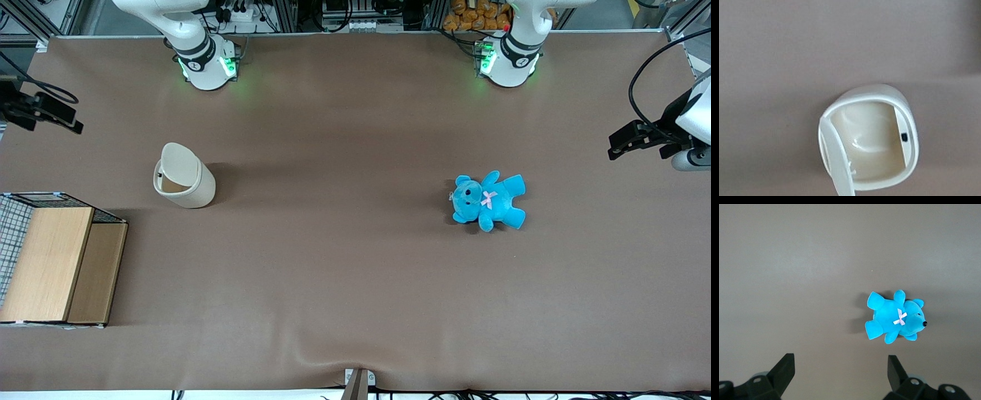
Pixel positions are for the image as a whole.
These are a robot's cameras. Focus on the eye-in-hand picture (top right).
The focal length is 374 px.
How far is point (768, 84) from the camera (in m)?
0.634
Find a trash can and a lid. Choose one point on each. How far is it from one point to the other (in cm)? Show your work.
Trash can: at (871, 135), depth: about 54.9 cm
Lid: at (837, 171), depth: about 50.5 cm
Gap across the image: about 6.2 cm
Depth gap = 54.9 - 50.5 = 4.4 cm
Distance = sqrt(gap across the image^2 + depth gap^2) = sqrt(6.2^2 + 4.4^2) = 7.6 cm
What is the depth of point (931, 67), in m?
0.621
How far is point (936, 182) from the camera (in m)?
0.661
